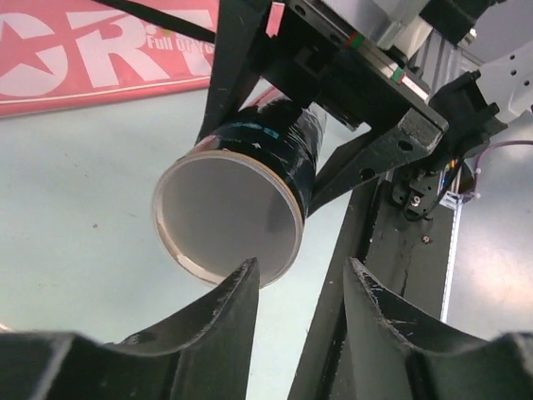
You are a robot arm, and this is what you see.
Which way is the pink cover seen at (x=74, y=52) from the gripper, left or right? Left
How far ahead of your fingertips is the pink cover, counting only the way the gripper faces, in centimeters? 32.0 cm
